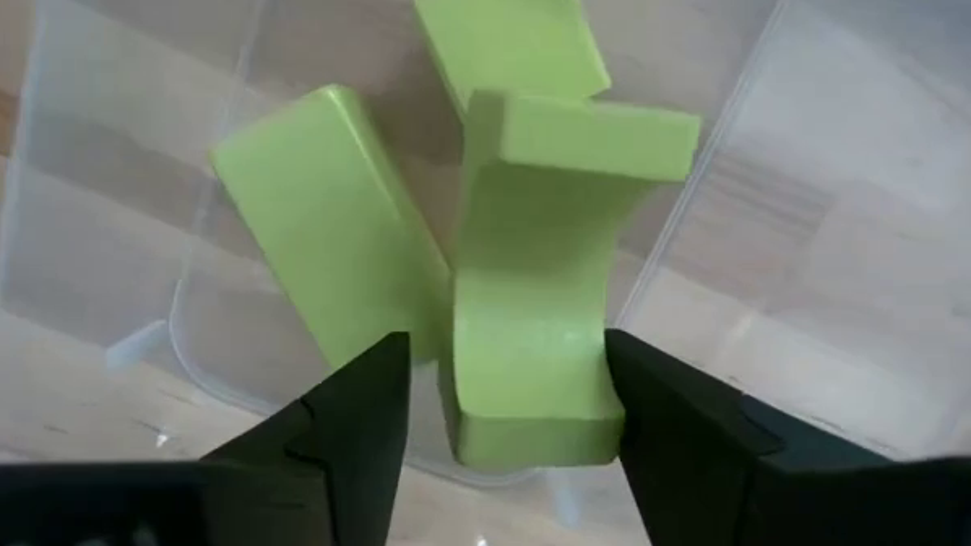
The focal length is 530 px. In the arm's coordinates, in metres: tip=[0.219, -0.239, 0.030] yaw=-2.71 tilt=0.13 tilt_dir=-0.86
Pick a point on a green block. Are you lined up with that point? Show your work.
Green block: at (536, 294)
Going straight down, the gripper lands at: (512, 351)
Offset right in the image ≈ 0.004 m
Offset up in the image ≈ 0.015 m
Image right, in the arm's axes = (cos(yaw), sin(yaw)) = (cos(-2.71), sin(-2.71)) = (-0.908, -0.418)
Image up, in the arm's axes = (-sin(yaw), cos(yaw)) = (0.418, -0.908)
Move = offset right · image right + offset up · image up = 0.004 · (-0.908, -0.418) + 0.015 · (0.418, -0.908) = (0.003, -0.015) m
New position = tip + move = (0.219, -0.239) + (0.003, -0.015) = (0.222, -0.254) m
Length of the move = √(0.003² + (-0.015)²) = 0.015 m
Lined up (within 0.02 m)? 0.015 < 0.02, so yes
